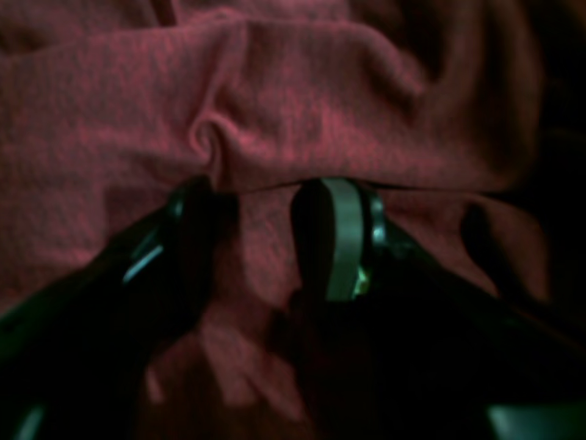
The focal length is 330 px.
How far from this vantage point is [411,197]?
116 mm

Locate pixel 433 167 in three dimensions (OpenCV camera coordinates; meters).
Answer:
(0.047, -0.018, 0.116)

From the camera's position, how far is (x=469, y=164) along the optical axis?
0.118 meters

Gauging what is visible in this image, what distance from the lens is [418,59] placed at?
117mm

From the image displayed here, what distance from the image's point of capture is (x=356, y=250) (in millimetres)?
85

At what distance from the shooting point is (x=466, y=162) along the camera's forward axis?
0.118m

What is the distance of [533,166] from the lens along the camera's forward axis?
12.0 centimetres

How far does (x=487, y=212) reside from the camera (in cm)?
11.5

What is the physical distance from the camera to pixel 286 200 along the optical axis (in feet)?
0.359
